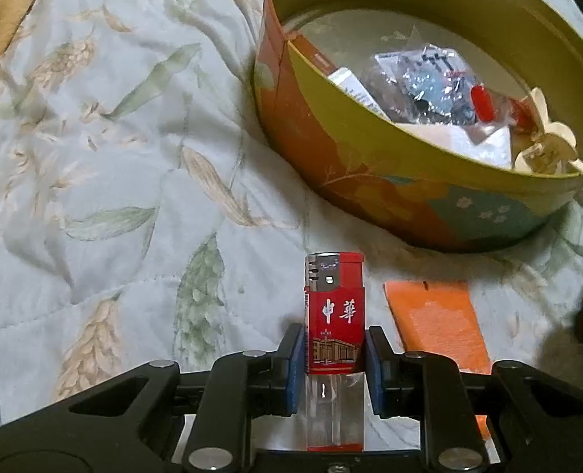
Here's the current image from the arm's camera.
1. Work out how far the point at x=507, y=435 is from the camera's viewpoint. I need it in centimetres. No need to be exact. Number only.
7
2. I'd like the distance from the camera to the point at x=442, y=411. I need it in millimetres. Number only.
73
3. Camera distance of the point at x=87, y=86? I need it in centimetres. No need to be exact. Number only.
26
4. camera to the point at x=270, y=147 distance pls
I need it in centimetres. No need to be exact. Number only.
26
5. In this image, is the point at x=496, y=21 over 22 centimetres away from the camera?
Yes.
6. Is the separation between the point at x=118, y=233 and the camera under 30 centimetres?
Yes.
